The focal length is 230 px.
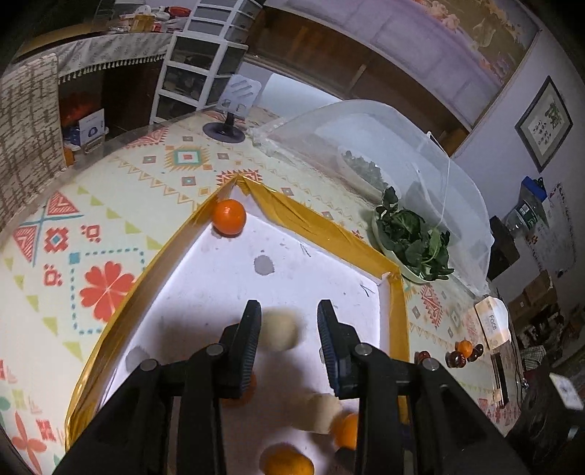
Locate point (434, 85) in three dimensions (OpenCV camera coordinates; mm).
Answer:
(832, -906, 902)

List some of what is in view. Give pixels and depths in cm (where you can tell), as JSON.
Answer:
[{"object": "small orange", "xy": [464, 345], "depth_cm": 27.3}, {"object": "tissue box", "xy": [492, 322]}, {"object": "clear mesh food cover", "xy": [384, 146]}, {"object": "blurred beige fruit", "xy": [279, 329]}]

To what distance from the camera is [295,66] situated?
116.4 cm

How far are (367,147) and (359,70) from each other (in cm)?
107.8

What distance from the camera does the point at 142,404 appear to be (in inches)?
1.58

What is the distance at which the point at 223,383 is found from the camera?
0.195ft

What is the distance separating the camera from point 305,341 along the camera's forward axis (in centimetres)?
18.6

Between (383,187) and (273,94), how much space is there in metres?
0.570

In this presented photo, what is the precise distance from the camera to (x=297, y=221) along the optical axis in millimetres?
254

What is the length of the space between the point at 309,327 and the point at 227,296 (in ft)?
0.264

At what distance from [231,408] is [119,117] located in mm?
1699

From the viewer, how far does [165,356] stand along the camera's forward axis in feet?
0.409

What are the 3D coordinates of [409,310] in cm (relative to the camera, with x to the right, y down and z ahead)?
(17.4, 10.6, 29.1)

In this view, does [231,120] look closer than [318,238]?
No

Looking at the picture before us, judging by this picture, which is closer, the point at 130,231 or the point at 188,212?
the point at 130,231

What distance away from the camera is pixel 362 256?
266 mm

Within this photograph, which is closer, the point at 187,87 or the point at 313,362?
the point at 313,362

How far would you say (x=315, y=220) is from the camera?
0.251m
